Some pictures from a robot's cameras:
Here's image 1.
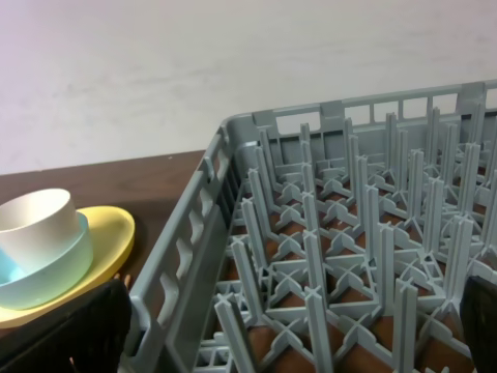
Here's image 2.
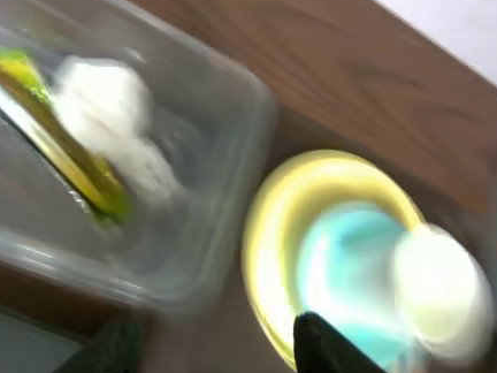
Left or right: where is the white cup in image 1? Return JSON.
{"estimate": "left"}
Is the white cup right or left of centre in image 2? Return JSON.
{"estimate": "right"}
